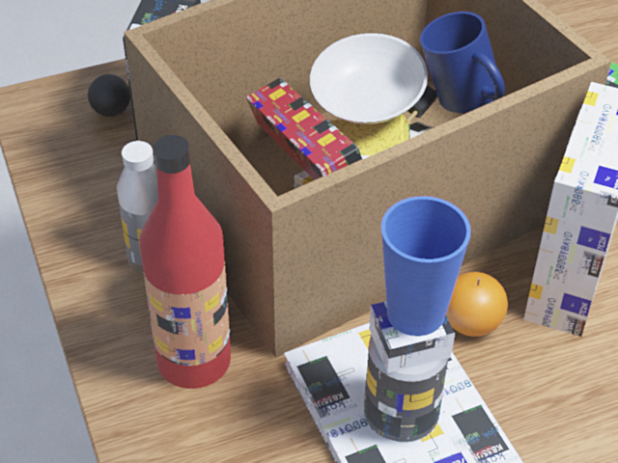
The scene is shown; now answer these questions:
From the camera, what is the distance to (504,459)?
1.15 metres

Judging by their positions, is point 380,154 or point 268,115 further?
point 268,115

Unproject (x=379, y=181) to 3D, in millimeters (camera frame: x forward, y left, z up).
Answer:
(1145, -67, 47)

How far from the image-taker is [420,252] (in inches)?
41.63

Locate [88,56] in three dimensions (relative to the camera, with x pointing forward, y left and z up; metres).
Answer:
(2.621, 0.477, 0.379)

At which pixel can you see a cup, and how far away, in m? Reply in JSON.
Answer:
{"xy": [420, 279], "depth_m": 0.990}

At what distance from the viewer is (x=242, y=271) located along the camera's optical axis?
122.8cm

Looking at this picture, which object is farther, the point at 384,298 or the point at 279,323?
the point at 384,298

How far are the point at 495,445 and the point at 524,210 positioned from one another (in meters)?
0.29

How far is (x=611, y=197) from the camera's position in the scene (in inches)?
43.90

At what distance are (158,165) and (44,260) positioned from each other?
36.1 centimetres

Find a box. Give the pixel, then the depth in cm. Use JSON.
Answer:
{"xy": [578, 218], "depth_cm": 114.9}

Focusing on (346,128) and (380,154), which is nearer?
(380,154)

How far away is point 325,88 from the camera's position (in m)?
1.30

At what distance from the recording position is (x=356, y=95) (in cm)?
130.9

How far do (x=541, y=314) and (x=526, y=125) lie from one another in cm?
20.0

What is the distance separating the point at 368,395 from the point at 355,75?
0.37 meters

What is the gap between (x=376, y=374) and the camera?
1.10m

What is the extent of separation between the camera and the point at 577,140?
3.819 feet
